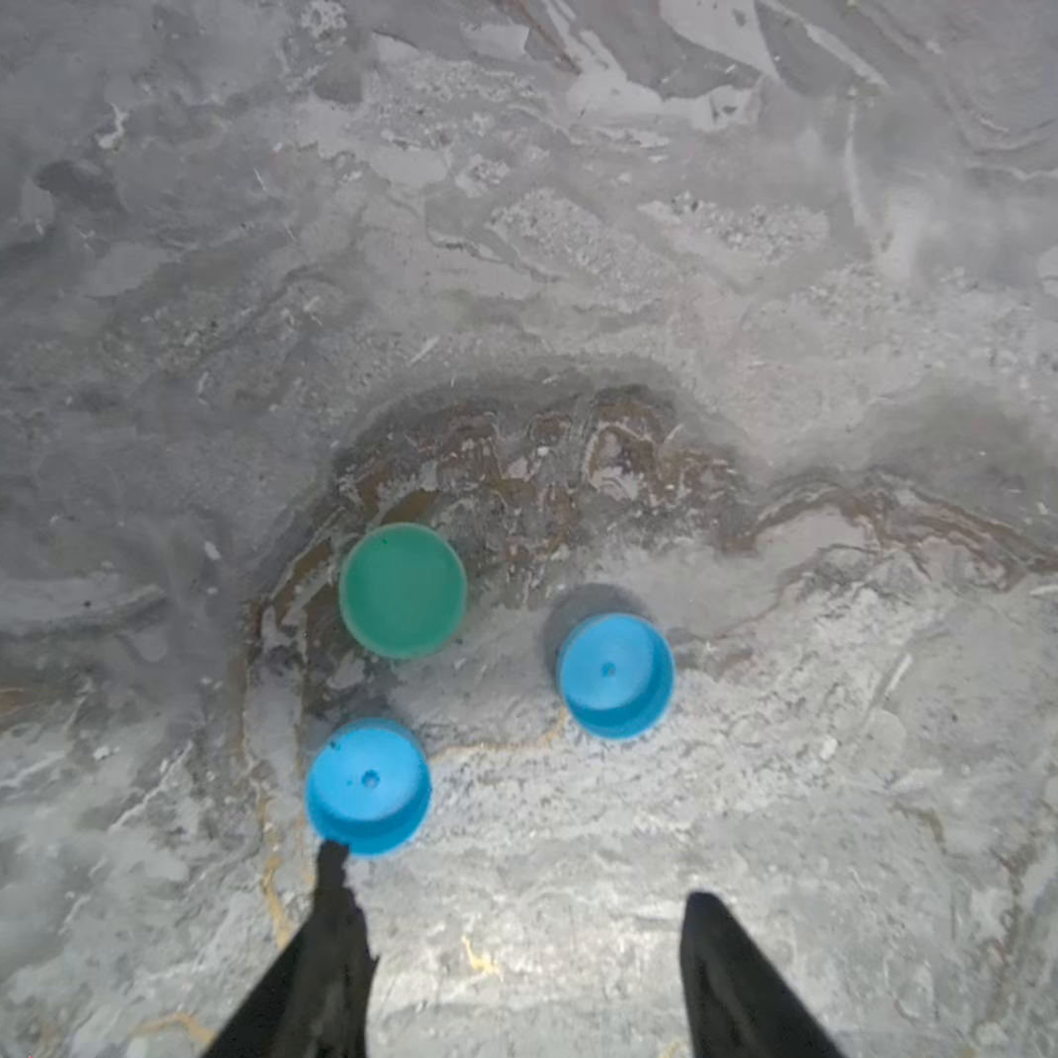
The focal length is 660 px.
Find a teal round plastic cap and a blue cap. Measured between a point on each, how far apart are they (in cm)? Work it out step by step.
Teal round plastic cap: pixel (402, 577), depth: about 14.2 cm
Blue cap: pixel (370, 778), depth: about 14.0 cm
Offset across the image: about 4.0 cm
Depth offset = 14.2 - 14.0 = 0.2 cm
Distance = sqrt(offset across the image^2 + depth offset^2) = sqrt(4.0^2 + 0.2^2) = 4.0 cm
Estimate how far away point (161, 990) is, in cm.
14.0
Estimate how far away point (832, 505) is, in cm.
16.2
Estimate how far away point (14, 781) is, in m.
0.14
